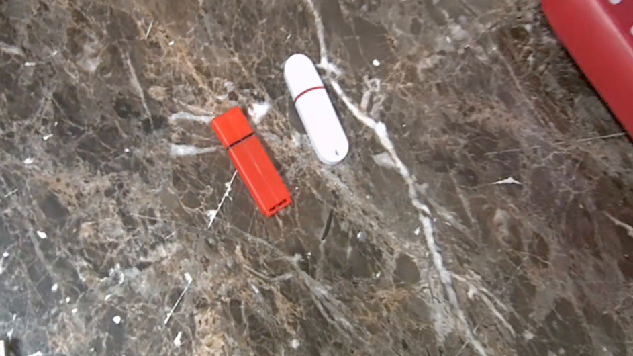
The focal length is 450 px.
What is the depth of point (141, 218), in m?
0.223
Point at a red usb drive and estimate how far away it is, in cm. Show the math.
Location: (251, 160)
Edges: (224, 113), (279, 209)
Apparent span = √((279 − 224)² + (209 − 113)²) = 111 px
Real span ≈ 5.5 cm
Distance from the camera = focal length × real span ÷ apparent span = 450 × 5.5 ÷ 111 = 22.3 cm
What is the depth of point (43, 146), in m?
0.220
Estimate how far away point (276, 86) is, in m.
0.251
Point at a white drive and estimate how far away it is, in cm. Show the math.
Location: (318, 115)
Edges: (292, 55), (338, 162)
Apparent span = √((338 − 292)² + (162 − 55)²) = 116 px
Real span ≈ 6.1 cm
Distance from the camera = focal length × real span ÷ apparent span = 450 × 6.1 ÷ 116 = 23.7 cm
